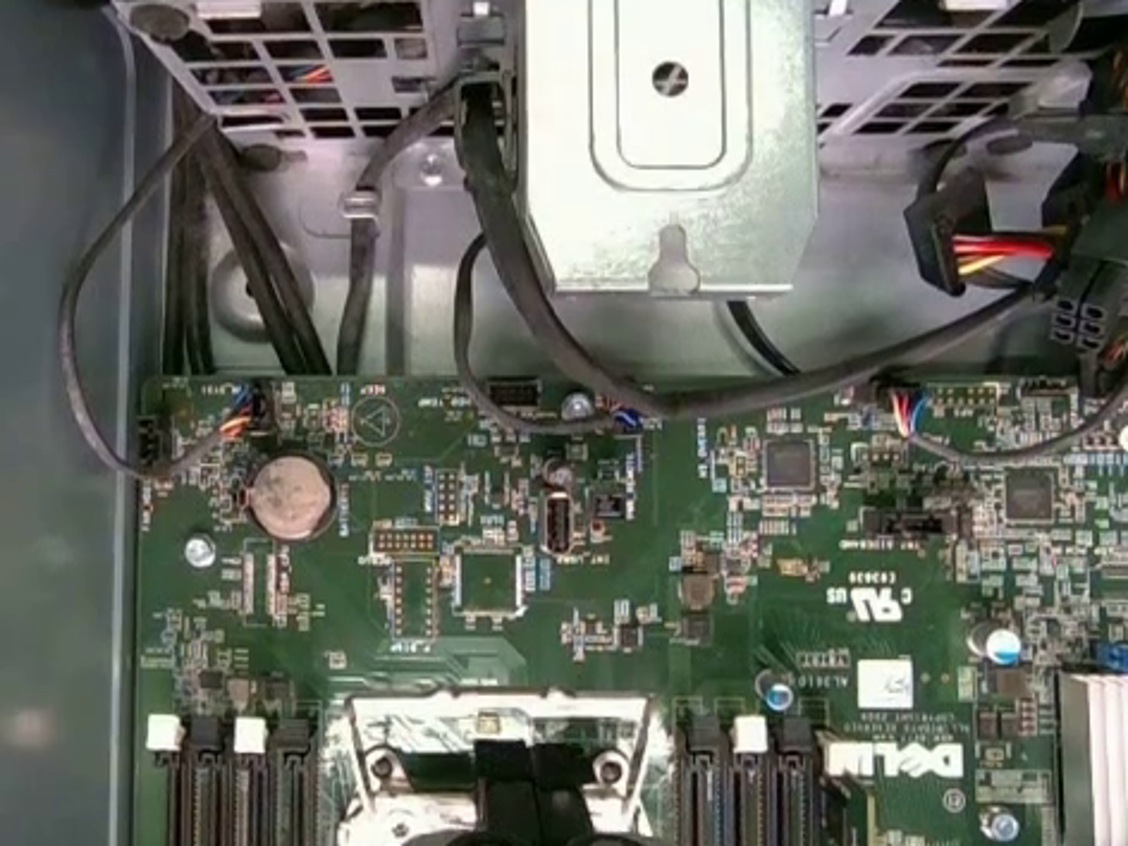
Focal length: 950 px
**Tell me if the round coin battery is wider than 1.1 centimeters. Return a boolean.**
true

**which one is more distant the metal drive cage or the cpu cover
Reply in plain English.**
The cpu cover is the more distant one.

